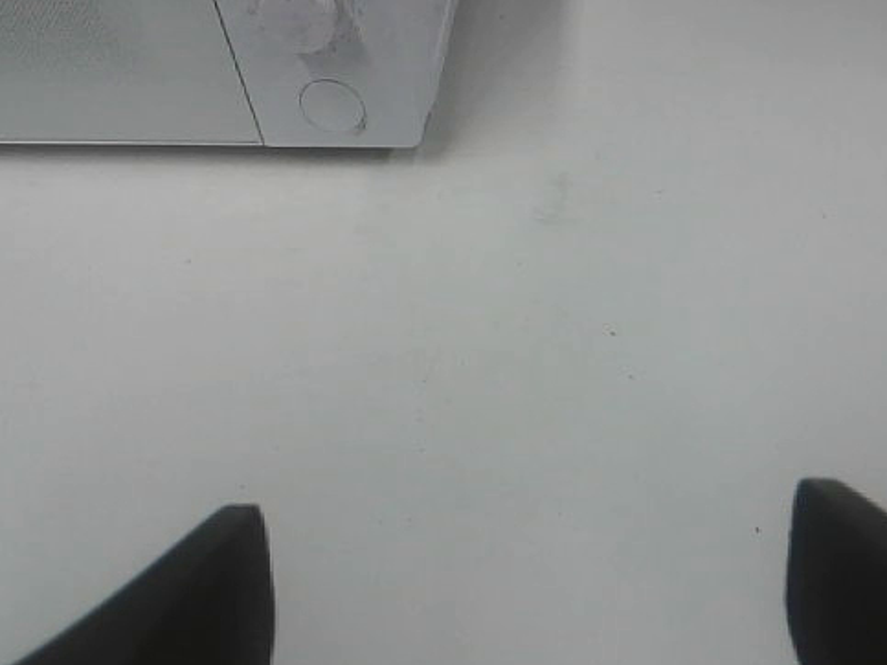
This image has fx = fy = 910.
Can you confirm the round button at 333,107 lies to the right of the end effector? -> no
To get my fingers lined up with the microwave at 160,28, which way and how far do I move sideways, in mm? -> Approximately 175 millimetres to the left.
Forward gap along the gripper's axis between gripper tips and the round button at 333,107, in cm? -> About 41.9 centimetres along the axis.
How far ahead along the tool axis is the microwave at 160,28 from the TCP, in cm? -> The microwave at 160,28: 40.4 centimetres.
